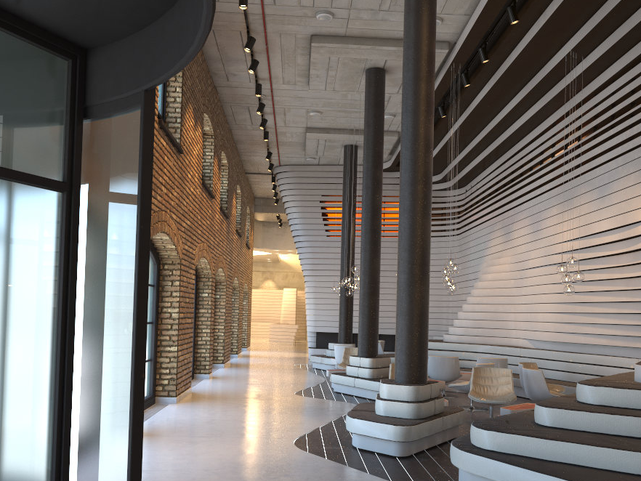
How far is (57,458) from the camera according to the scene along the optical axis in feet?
9.81

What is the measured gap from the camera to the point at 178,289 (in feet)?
32.9

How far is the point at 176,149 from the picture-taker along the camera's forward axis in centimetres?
960

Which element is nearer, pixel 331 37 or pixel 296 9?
pixel 296 9

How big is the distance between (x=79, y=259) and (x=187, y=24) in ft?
4.27

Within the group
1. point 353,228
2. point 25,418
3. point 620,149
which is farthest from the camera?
point 353,228

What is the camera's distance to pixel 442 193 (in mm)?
19969

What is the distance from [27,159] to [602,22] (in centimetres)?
844

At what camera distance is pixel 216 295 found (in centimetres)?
1664

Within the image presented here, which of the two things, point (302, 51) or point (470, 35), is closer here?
point (470, 35)

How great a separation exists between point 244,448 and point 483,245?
11070 mm

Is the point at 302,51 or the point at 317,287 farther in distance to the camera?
the point at 317,287

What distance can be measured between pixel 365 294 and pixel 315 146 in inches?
279

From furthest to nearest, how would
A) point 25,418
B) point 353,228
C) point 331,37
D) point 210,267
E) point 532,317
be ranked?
point 353,228 > point 210,267 > point 532,317 > point 331,37 > point 25,418

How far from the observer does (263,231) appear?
32931 millimetres

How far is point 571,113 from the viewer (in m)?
11.8

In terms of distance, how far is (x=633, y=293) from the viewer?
9.78m

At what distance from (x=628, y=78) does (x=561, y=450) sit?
688cm

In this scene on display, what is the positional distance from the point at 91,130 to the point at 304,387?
390 inches

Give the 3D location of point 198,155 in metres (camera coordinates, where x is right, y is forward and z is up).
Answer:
(-2.19, 11.66, 1.50)

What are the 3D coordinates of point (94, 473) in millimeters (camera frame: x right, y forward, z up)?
(-1085, 2997, -1114)

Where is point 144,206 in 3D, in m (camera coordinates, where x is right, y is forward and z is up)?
(-0.79, 2.93, 0.15)

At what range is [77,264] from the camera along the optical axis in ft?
10.3
